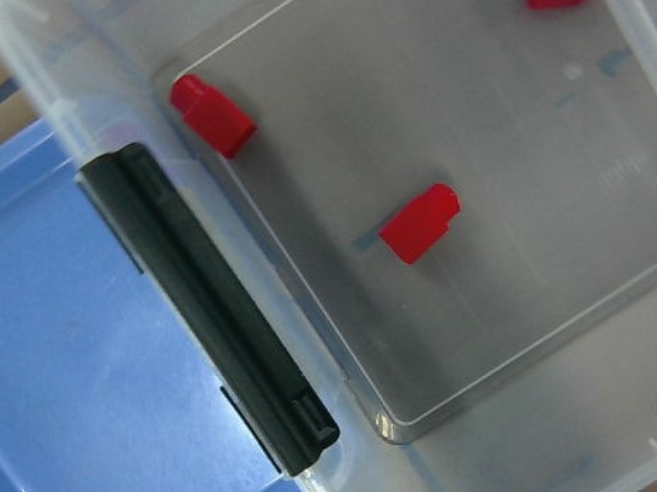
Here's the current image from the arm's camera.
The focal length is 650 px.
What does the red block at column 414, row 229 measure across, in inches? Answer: 1.2 inches
